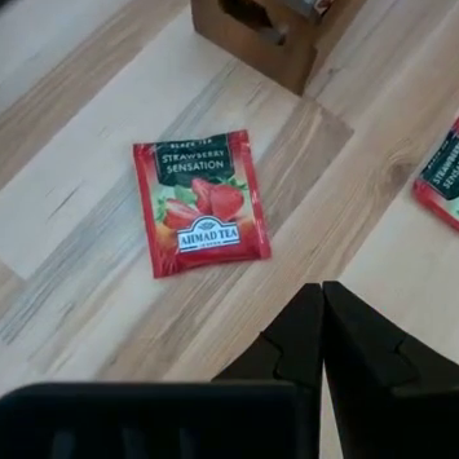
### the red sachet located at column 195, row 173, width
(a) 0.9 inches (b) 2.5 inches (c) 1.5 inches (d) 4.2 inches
b

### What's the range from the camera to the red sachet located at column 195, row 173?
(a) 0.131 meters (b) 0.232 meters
b

